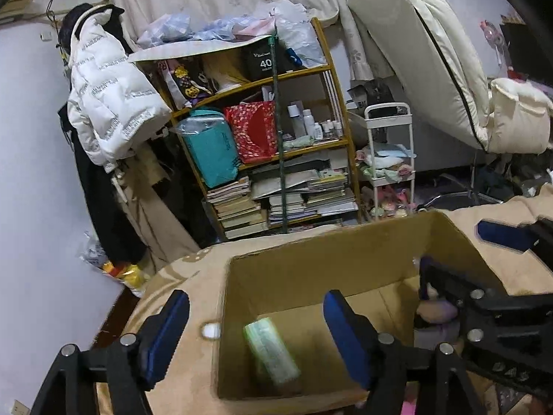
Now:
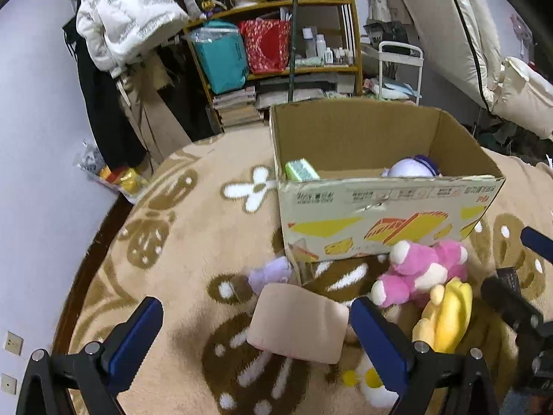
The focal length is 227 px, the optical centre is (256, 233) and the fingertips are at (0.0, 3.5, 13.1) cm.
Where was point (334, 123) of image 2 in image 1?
[307, 261]
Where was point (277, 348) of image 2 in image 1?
out of view
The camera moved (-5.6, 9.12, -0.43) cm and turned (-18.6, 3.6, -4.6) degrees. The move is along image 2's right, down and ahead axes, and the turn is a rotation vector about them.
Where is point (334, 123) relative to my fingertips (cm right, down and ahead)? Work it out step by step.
In image 1: (307, 261)
Lens distortion: too large to triangulate
Depth by eye ~ 23.5 cm
Right of the camera ~ 9.3 cm
Down from the camera ~ -13.1 cm
From the fingertips = (right, down, depth) - fingertips = (9.3, -13.1, 23.5) - (0.0, 3.5, 13.1) = (9.3, -16.6, 10.4) cm
Is that point where the fingertips would close? no
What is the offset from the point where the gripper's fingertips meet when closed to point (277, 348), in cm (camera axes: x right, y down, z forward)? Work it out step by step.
In image 1: out of view, so can't triangulate
Depth by eye ~ 14.0 cm
Right of the camera ~ 1.4 cm
Down from the camera ~ 7.8 cm
From the fingertips = (right, down, depth) - fingertips = (1.4, 7.8, 14.0) - (0.0, 3.5, 13.1) = (1.4, 4.3, 0.9) cm
Is that point where the fingertips would close? no
